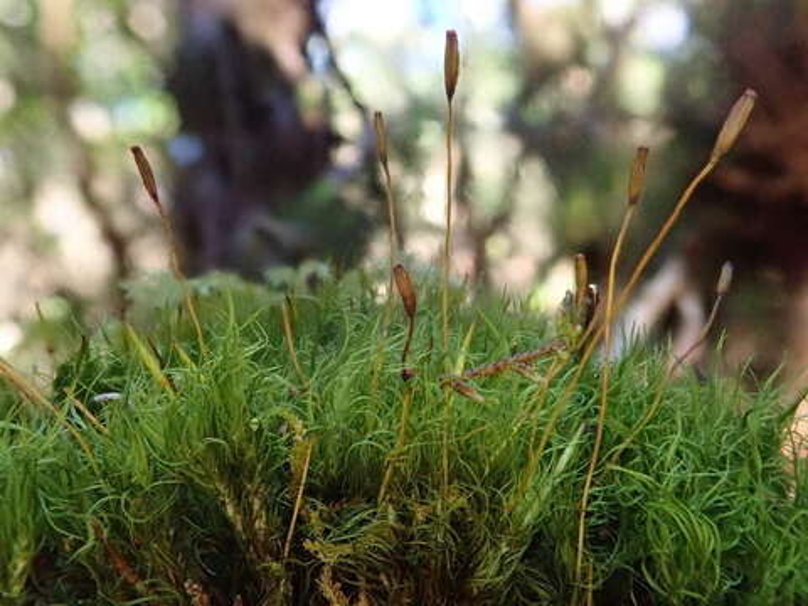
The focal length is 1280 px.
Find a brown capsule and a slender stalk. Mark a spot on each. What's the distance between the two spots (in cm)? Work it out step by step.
Brown capsule: at (734, 123), depth ≈ 5.0 cm
Slender stalk: at (606, 344), depth ≈ 5.3 cm
Gap across the image ≈ 1.0 cm
Depth gap = 5.3 - 5.0 = 0.3 cm
Straight-line distance = sqrt(gap across the image^2 + depth gap^2) = sqrt(1.0^2 + 0.3^2) = 1.0 cm
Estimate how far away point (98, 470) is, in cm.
5.2
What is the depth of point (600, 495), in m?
0.053
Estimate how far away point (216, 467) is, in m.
0.051
